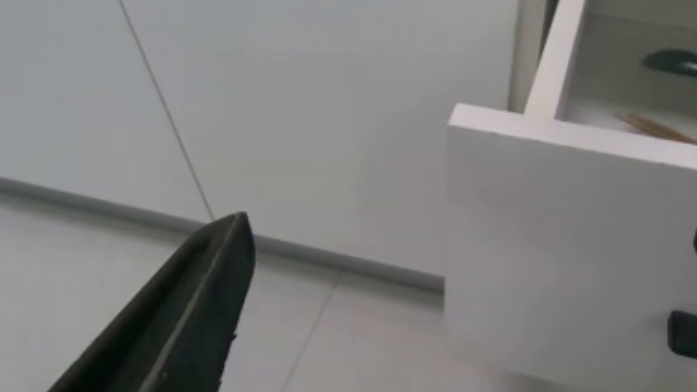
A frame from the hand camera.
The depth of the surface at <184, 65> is 660 millimeters.
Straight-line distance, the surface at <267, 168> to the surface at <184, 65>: 141 millimeters.
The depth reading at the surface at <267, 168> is 725 millimeters.
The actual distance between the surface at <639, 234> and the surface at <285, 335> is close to 630 millimeters.
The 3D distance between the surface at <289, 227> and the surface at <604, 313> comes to 509 millimeters.
